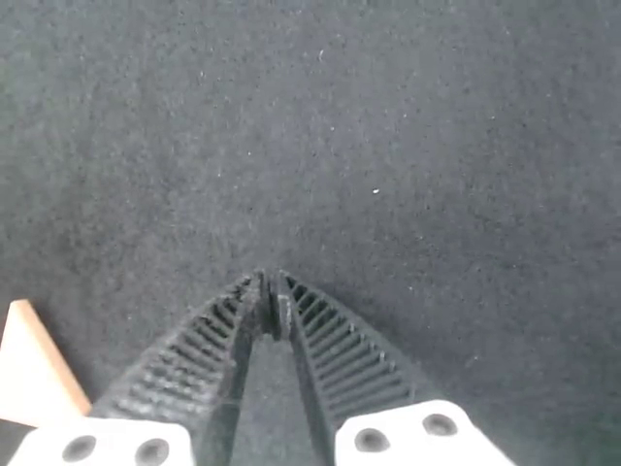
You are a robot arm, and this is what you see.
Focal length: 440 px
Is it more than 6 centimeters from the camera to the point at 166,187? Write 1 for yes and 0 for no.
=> 1
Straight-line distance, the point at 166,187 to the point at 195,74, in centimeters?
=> About 3.8 centimeters.
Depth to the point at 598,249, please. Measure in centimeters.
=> About 13.6 centimeters from the camera.
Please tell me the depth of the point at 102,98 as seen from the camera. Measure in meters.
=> Looks like 0.143 meters.
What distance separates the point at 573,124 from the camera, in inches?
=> Somewhere near 5.4 inches.
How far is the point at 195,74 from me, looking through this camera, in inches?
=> The depth is 5.6 inches.
